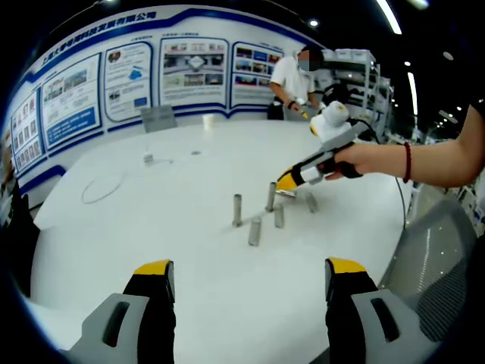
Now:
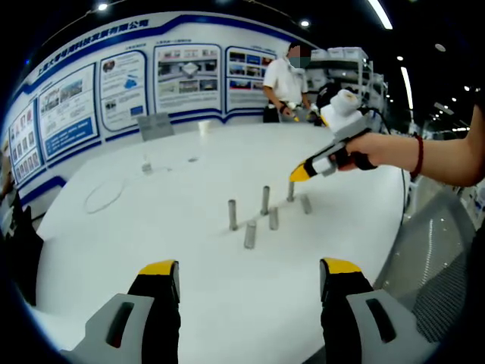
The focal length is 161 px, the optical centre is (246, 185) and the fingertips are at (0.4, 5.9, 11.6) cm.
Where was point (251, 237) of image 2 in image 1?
[255, 234]
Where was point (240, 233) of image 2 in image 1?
[244, 230]
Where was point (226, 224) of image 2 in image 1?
[229, 220]
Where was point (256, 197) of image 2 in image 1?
[262, 193]
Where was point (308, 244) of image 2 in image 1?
[314, 244]
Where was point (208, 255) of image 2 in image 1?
[209, 252]
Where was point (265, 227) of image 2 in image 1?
[270, 225]
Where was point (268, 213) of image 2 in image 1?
[273, 210]
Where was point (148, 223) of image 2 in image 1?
[146, 217]
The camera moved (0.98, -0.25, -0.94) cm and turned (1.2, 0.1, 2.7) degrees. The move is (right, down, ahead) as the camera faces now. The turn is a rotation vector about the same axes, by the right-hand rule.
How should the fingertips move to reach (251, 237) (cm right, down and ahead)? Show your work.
In image 1: (255, 234)
Lens distortion: small
Without the rotation = (255, 234) rotated by (-1.2, -0.1, -2.7) degrees = (257, 237)
Parallax in x = 257 − 251 = 6 px, too small to triangulate
Depth ≈ 25.3 cm
Right of the camera ≈ 0.8 cm
Down from the camera ≈ 8.5 cm
From the fingertips = (right, down, depth) − fingertips = (0.8, 8.5, 25.3) − (0.4, 5.9, 11.6) = (0.4, 2.6, 13.7) cm
Between the fingers? no
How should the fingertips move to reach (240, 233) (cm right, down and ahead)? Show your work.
In image 1: (244, 230)
Lens distortion: small
Without the rotation = (244, 230) rotated by (-1.2, -0.1, -2.7) degrees = (246, 234)
Parallax in x = 246 − 240 = 6 px, too small to triangulate
Depth ≈ 26.2 cm
Right of the camera ≈ -1.0 cm
Down from the camera ≈ 8.1 cm
From the fingertips = (right, down, depth) − fingertips = (-1.0, 8.1, 26.2) − (0.4, 5.9, 11.6) = (-1.4, 2.2, 14.6) cm
Between the fingers? no
